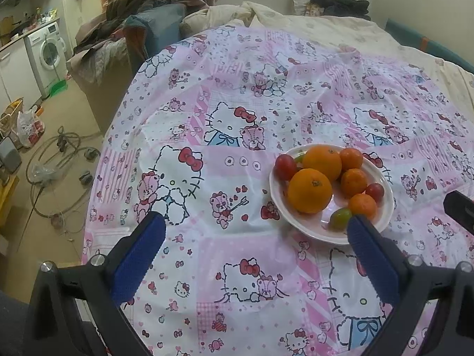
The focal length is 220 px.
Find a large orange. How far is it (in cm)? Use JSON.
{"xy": [309, 189], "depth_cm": 26.6}
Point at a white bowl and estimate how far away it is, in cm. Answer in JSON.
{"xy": [293, 216], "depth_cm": 27.4}
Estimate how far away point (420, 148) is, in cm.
38.1
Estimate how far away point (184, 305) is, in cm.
17.3
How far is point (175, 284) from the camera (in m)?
0.190
